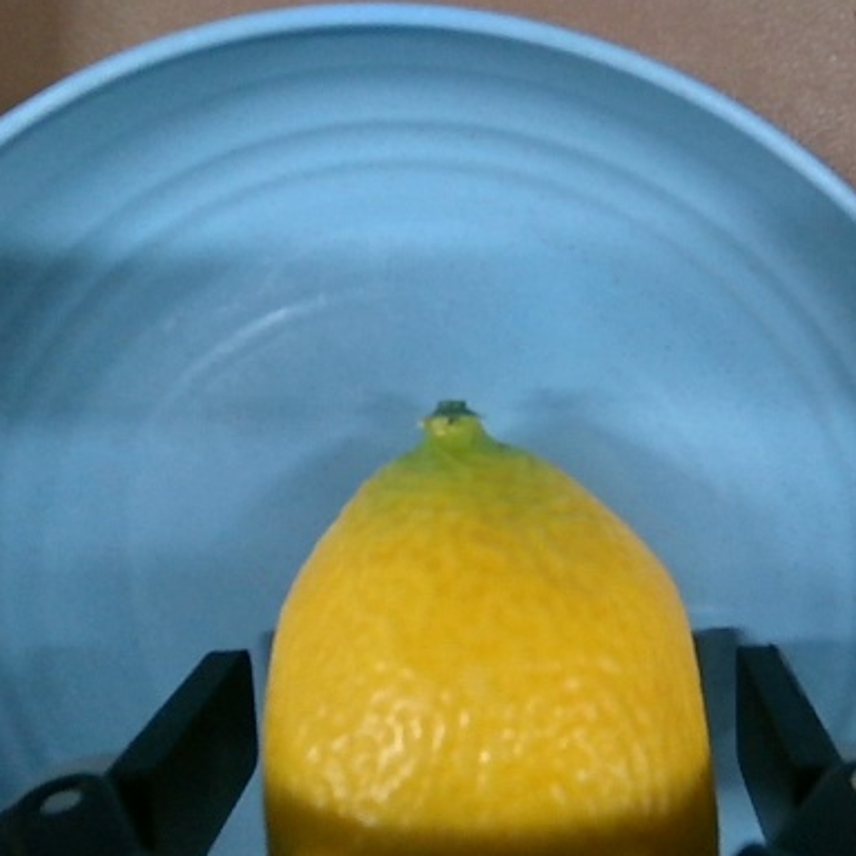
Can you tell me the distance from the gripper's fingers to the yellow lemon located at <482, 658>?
7.1 centimeters
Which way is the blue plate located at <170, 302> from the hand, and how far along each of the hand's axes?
5.0 centimeters to the left, 7.0 centimeters up and 2.0 centimeters back
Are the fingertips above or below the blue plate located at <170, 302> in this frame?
below
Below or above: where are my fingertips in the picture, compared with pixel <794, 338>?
below
